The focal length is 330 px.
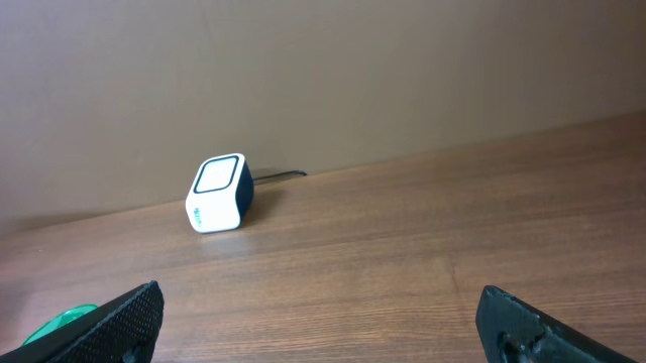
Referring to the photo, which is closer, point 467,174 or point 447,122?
point 467,174

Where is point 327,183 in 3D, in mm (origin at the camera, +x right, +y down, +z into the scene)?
(13, 5, 592)

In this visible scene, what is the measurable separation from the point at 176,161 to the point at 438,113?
51.3 centimetres

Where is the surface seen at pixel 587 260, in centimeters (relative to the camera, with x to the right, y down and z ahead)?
(25.2, 7.6, 30.5)

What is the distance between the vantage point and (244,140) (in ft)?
2.06

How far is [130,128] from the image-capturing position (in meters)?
0.63

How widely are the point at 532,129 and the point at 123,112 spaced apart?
750 millimetres

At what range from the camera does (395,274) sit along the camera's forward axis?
1.152ft

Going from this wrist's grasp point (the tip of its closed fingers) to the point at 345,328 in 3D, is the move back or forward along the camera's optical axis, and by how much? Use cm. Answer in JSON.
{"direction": "forward", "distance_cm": 21.1}

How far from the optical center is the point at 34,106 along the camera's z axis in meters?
0.63

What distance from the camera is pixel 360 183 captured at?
1.839ft

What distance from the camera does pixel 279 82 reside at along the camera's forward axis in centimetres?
57.1

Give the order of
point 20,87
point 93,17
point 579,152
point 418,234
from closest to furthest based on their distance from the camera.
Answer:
point 418,234
point 579,152
point 93,17
point 20,87

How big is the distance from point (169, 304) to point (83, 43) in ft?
1.58

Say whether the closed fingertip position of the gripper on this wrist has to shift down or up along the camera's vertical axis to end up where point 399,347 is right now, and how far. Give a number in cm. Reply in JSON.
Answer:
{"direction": "down", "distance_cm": 10.6}

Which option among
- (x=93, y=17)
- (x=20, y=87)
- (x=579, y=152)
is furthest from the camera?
(x=20, y=87)

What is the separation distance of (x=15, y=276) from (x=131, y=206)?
8.72 inches

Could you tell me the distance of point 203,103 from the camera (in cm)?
59.9

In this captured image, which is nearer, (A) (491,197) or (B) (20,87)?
(A) (491,197)

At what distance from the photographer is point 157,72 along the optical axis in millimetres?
578

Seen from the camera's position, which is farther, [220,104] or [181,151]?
[181,151]

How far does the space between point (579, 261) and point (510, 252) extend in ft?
0.19

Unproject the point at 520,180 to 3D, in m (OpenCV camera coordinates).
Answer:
(0.276, 0.001, 0.449)

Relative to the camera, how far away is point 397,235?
1.343 ft

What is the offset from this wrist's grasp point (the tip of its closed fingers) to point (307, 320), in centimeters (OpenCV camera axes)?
(-1.2, 10.5, 23.1)

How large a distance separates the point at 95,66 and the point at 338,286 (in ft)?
1.90

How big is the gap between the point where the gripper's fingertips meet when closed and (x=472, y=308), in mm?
252
